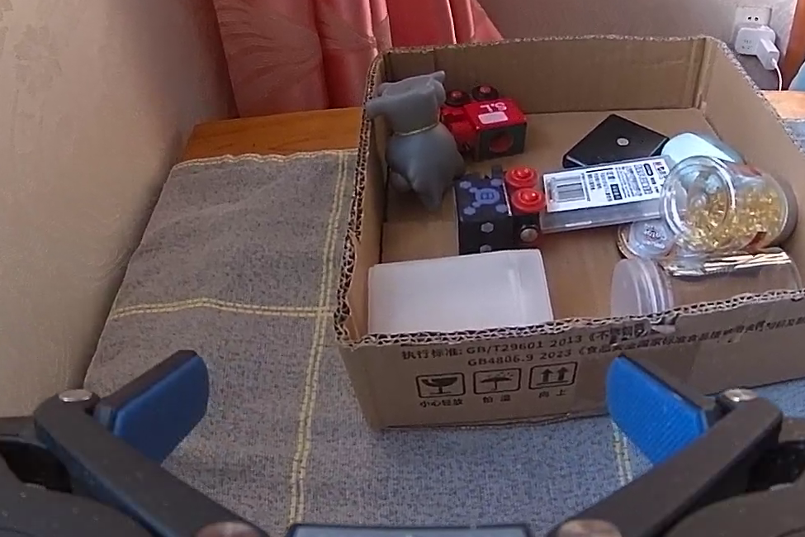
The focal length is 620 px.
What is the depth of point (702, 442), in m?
0.08
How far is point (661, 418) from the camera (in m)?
0.11
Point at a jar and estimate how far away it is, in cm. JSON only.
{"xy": [720, 206], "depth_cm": 29.0}
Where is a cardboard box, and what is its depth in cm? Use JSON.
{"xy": [509, 373], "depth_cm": 24.8}
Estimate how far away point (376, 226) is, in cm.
34.4
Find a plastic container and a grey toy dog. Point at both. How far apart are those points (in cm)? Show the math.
Plastic container: pixel (646, 288), depth ≈ 25.6 cm
Grey toy dog: pixel (426, 161), depth ≈ 35.1 cm
Gap in the image plane ≈ 11.3 cm
Depth gap = 35.1 − 25.6 = 9.5 cm
Straight-line distance = √(gap in the image plane² + depth gap²) = √(11.3² + 9.5²) = 14.8 cm
